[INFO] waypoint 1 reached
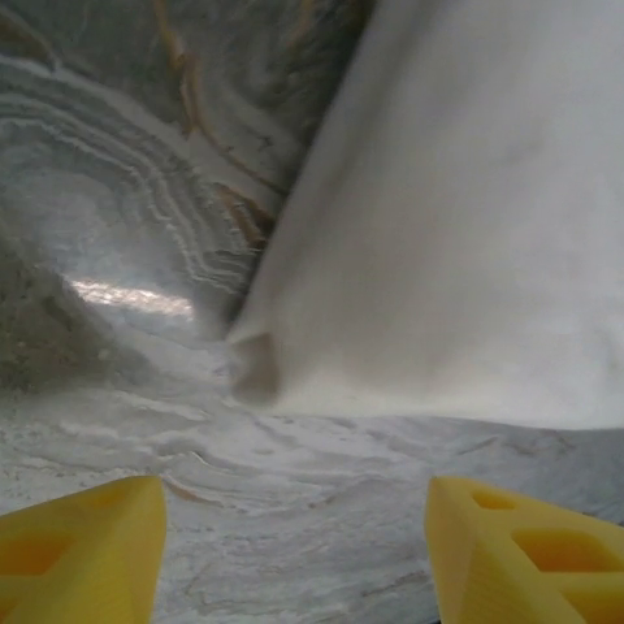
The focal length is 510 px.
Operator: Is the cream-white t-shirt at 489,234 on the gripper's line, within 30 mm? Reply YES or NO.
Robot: NO
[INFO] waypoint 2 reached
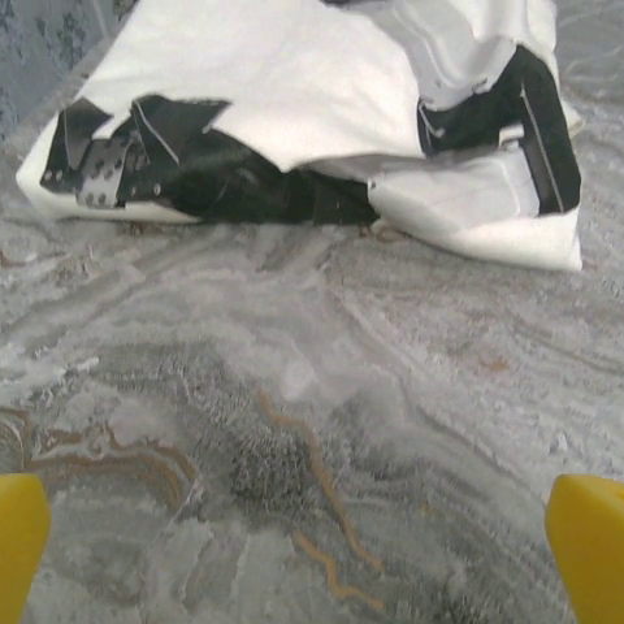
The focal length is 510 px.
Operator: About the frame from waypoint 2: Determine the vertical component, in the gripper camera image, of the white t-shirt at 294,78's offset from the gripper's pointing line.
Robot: Around 68 mm up, I think.
